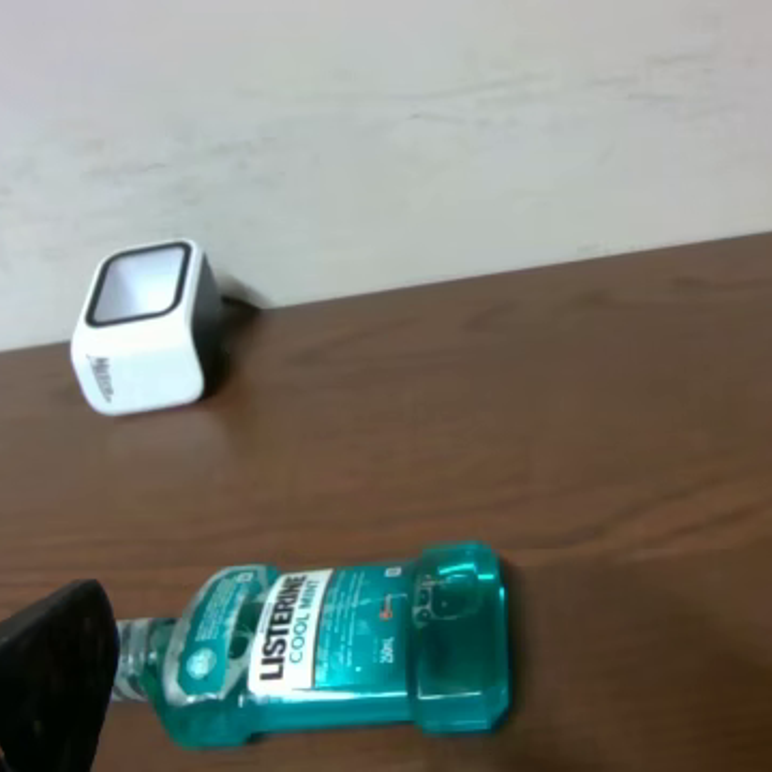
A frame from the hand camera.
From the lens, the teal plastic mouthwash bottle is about 25 cm away.
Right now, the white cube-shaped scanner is 43 cm from the gripper tips.
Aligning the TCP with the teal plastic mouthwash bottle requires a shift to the left.
